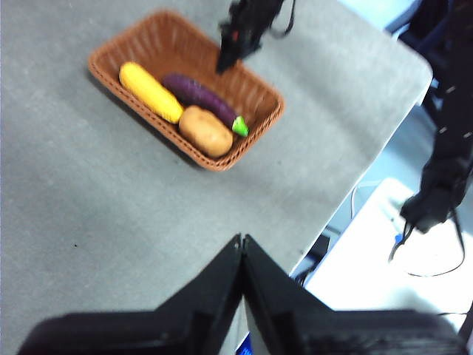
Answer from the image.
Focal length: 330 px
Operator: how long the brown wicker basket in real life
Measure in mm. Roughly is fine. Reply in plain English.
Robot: The estimated length of the brown wicker basket is 295 mm.
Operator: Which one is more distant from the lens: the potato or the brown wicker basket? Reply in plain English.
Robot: Of the potato and the brown wicker basket, the one with the larger depth is the brown wicker basket.
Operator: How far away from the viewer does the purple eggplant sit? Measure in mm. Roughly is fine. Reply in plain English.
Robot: In camera coordinates, the purple eggplant has a depth of 561 mm.
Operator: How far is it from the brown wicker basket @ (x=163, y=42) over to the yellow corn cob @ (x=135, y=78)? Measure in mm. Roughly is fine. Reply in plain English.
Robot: As the crow flies, the brown wicker basket @ (x=163, y=42) to the yellow corn cob @ (x=135, y=78) is 132 mm.
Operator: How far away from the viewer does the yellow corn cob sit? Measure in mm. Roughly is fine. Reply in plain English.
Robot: In this image, the depth of the yellow corn cob is roughly 550 mm.
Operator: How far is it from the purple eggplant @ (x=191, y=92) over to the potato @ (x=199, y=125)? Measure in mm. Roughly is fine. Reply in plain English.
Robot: The distance from the purple eggplant @ (x=191, y=92) to the potato @ (x=199, y=125) is 66 mm.
